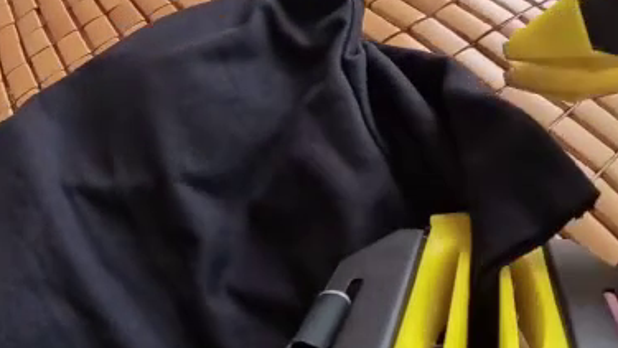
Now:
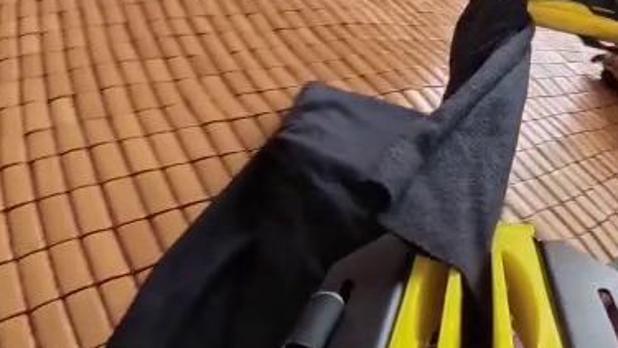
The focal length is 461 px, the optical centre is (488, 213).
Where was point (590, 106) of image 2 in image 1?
out of view
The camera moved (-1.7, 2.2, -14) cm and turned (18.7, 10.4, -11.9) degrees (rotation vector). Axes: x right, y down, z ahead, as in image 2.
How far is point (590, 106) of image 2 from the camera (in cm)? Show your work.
In image 1: out of view, so can't triangulate
Depth by eye ≈ 77.6 cm
